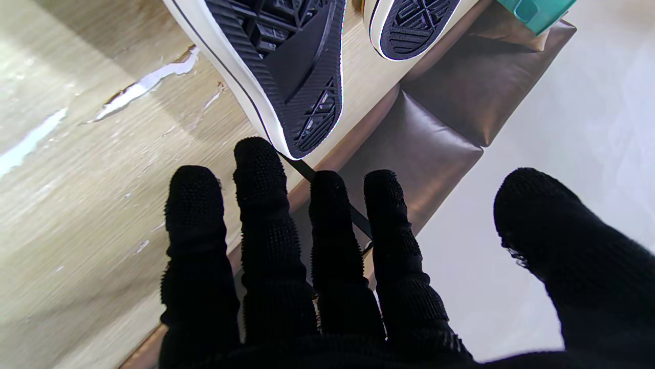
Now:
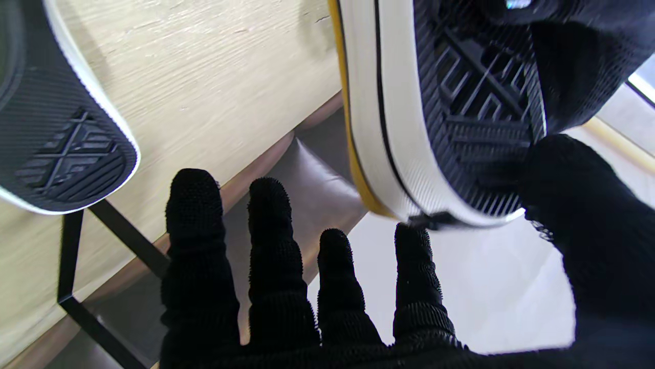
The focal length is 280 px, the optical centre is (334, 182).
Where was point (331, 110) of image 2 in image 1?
[436, 59]
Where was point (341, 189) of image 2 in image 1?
[448, 140]
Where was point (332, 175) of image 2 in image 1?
[439, 126]
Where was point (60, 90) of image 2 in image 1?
[328, 65]
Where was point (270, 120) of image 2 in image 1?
[385, 74]
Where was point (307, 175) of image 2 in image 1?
[415, 127]
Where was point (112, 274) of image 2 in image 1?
hidden
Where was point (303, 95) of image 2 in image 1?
hidden
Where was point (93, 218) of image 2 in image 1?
hidden
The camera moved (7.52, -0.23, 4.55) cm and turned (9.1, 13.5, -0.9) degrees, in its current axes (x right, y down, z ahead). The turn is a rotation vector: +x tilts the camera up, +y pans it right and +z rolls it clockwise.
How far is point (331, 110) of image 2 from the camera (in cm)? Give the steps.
Match in image 1: (436, 59)
Lens distortion: small
With the camera's turn undone = (436, 59) rotated by (-9.1, -13.5, 0.9) degrees = (364, 115)
Disparity in x = 364 − 331 = 33 px
Pixels from centre = 364 − 334 = 30 px
Depth = (focal length × move right − pixels from centre × move ahead) ÷ disparity = (280 × 7.52 − 30 × 4.55) ÷ 33 = (2105.6 − 136.5) ÷ 33 = 1969.1 ÷ 33 = 59.7 cm
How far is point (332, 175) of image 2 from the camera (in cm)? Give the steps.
Match in image 1: (439, 126)
Lens distortion: small
With the camera's turn undone = (439, 126) rotated by (-9.1, -13.5, 0.9) degrees = (368, 174)
Disparity in x = 368 − 332 = 36 px
Pixels from centre = 368 − 334 = 34 px
Depth = (focal length × move right − pixels from centre × move ahead) ÷ disparity = (280 × 7.52 − 34 × 4.55) ÷ 36 = (2105.6 − 154.7) ÷ 36 = 1950.9 ÷ 36 = 54.2 cm
